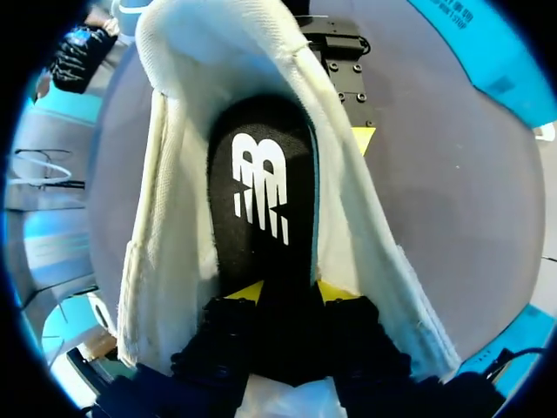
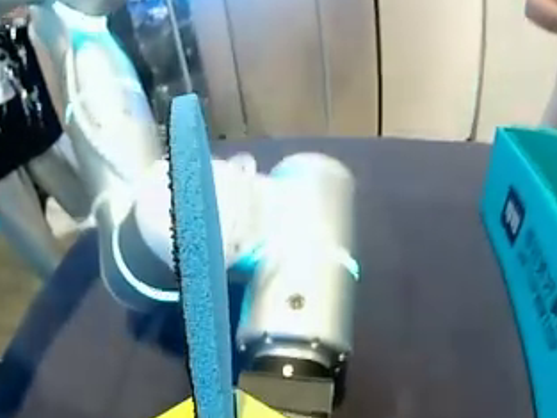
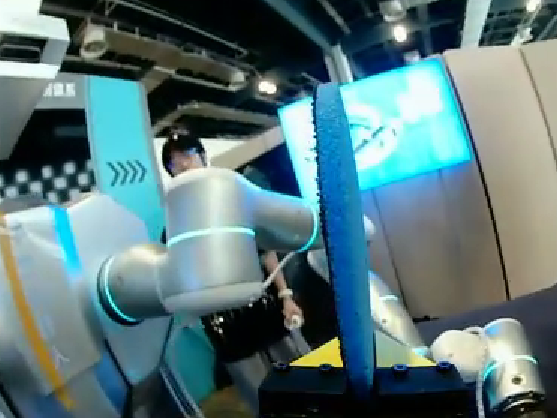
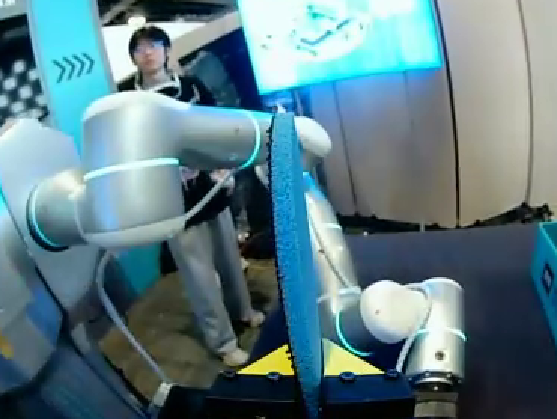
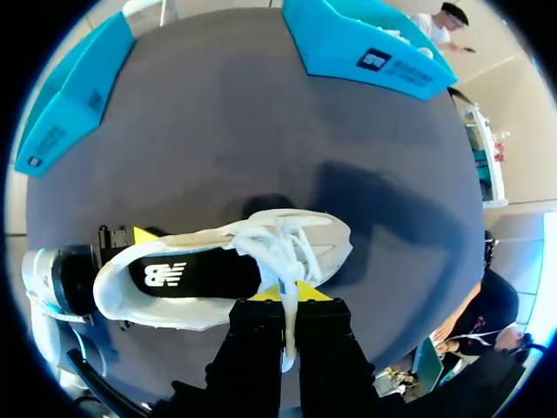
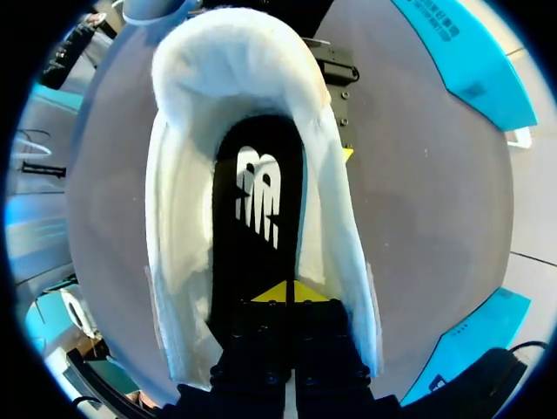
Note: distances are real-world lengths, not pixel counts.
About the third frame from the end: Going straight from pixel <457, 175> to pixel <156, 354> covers 222 centimetres.
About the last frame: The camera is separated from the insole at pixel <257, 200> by 10 centimetres.
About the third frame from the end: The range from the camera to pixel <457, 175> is 179 centimetres.
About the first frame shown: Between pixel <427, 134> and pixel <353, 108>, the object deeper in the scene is pixel <427, 134>.
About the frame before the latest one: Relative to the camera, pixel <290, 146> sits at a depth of 24 centimetres.
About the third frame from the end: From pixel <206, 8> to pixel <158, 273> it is 435 centimetres.
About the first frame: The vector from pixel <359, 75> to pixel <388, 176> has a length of 7 centimetres.
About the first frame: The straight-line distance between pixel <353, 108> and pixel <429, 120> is 10 centimetres.
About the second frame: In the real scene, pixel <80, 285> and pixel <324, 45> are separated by 155 centimetres, point to point.
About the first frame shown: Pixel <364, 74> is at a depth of 12 centimetres.
